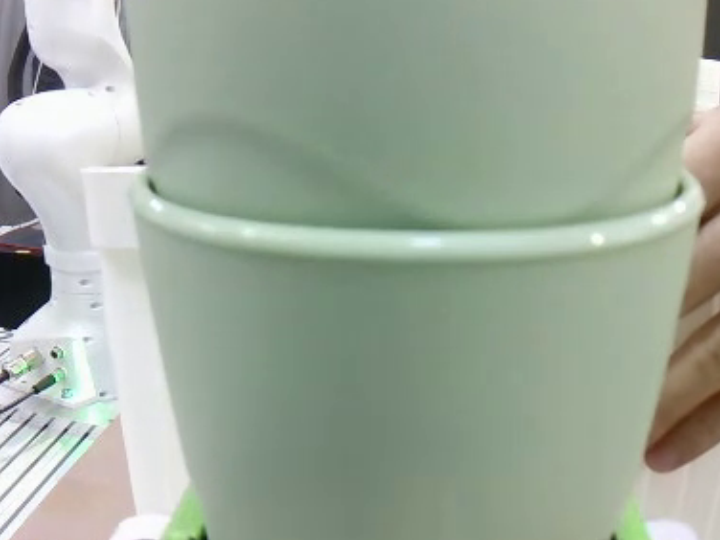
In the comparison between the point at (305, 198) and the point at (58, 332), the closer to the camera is the point at (305, 198).
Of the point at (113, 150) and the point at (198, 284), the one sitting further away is the point at (113, 150).
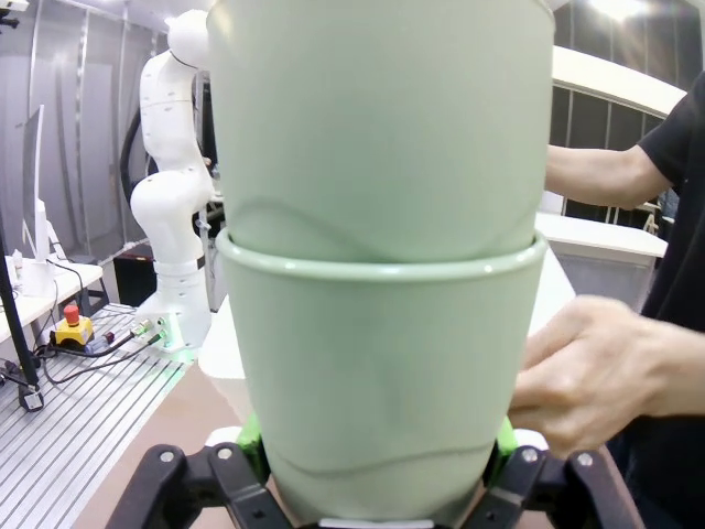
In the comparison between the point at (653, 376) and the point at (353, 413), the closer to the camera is the point at (353, 413).
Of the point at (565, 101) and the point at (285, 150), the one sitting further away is the point at (565, 101).
